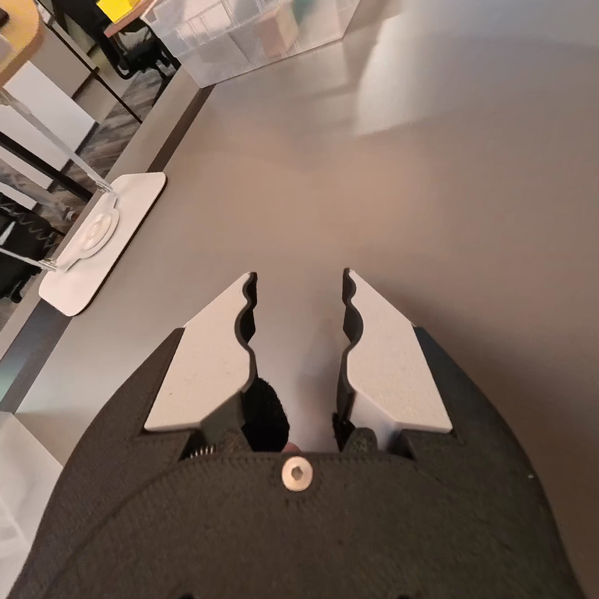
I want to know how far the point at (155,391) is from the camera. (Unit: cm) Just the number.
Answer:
6.9
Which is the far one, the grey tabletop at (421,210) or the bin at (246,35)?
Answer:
bin
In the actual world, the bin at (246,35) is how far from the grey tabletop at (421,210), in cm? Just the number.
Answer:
36.9
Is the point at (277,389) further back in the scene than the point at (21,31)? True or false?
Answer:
false
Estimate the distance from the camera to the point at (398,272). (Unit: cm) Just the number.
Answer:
16.2
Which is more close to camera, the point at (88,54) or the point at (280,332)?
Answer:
point at (280,332)
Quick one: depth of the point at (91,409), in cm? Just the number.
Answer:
23.0
